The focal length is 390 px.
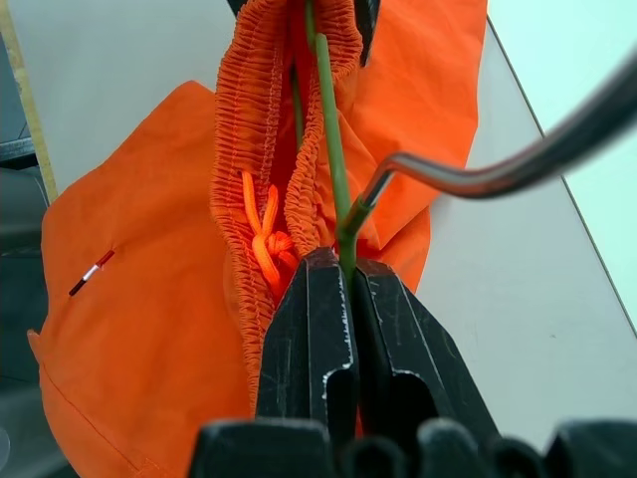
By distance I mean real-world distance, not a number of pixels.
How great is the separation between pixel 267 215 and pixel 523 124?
0.279m

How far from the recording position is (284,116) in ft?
0.545

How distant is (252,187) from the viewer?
0.136 metres

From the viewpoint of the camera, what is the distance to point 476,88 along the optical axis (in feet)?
0.962

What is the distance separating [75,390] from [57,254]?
0.082 m

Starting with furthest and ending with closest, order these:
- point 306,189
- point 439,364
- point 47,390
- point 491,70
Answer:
point 491,70 > point 47,390 > point 306,189 > point 439,364

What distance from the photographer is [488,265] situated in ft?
0.954

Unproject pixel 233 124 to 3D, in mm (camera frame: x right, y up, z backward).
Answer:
(-29, 41, -144)

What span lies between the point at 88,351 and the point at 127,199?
0.094 metres

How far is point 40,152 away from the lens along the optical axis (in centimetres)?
25.6

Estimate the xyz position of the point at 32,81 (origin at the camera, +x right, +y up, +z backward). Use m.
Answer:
(-0.194, 0.108, -0.268)

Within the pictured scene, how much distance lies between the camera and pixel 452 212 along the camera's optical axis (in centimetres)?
29.3

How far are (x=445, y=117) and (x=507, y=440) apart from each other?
259mm

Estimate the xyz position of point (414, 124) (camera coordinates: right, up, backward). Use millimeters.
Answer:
(67, 75, -263)

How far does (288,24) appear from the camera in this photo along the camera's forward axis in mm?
149

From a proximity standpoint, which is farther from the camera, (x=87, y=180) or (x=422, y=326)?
(x=87, y=180)

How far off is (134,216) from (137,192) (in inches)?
0.61

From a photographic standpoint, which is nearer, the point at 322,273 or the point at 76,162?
the point at 322,273

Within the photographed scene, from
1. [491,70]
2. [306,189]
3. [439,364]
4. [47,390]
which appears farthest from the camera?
[491,70]

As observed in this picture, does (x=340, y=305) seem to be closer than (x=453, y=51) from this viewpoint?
Yes

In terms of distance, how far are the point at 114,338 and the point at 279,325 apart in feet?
0.665

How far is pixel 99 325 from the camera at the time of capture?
0.764ft

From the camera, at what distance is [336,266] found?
7.9 cm
